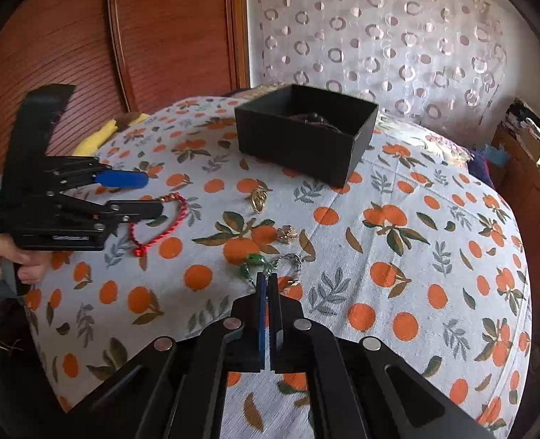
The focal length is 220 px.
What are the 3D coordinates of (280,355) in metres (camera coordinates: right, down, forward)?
(0.004, 0.049, 0.068)

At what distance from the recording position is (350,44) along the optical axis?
4.432ft

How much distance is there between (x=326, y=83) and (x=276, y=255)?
2.12 metres

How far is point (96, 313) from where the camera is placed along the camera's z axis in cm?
11.9

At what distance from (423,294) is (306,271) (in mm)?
93

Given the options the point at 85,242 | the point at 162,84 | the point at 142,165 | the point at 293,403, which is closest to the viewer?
the point at 293,403

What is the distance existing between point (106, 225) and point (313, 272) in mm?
151

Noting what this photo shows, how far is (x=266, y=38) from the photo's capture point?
163.6 centimetres

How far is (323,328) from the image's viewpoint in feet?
0.25

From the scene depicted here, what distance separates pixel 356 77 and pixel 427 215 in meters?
1.96

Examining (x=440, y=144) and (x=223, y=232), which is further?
(x=440, y=144)

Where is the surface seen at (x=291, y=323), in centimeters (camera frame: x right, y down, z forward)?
(0.9, 4.1, 8.1)

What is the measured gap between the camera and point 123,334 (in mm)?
112

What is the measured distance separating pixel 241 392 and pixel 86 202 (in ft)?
0.54

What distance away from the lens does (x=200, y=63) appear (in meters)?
0.90

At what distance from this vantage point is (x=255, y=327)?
3.10 inches

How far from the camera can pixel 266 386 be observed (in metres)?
0.10

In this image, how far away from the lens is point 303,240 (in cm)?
16.4

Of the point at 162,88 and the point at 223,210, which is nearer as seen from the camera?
the point at 223,210

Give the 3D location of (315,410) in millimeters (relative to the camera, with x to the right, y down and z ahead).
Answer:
(14, 55, 45)

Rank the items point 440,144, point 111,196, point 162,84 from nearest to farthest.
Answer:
1. point 111,196
2. point 162,84
3. point 440,144

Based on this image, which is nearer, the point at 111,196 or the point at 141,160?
the point at 111,196

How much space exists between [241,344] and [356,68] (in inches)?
83.49
